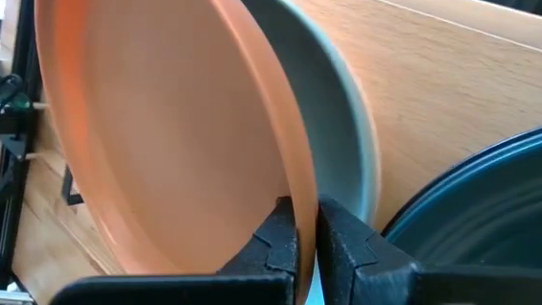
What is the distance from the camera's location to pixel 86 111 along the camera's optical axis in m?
0.19

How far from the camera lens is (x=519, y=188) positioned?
0.305 feet

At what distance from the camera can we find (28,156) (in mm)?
605

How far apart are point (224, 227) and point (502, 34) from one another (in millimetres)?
141

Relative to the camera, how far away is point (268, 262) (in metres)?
0.06

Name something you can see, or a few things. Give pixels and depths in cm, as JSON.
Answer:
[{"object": "sage green plate", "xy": [346, 128], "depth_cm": 15.0}]

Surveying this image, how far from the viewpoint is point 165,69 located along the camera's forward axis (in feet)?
0.46

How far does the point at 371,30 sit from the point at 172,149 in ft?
0.37

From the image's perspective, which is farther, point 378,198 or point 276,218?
point 378,198

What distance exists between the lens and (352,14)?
0.490 feet

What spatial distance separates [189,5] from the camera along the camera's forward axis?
0.11m

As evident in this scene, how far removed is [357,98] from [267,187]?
65mm

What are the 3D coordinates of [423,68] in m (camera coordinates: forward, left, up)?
(0.135, -0.067, 0.037)

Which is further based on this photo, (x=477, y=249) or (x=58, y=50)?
(x=58, y=50)

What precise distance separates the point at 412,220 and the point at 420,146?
4.6 centimetres

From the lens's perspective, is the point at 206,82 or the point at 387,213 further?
the point at 387,213

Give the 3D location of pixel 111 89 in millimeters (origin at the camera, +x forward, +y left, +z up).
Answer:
(172, 88, 35)

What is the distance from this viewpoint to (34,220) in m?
0.64
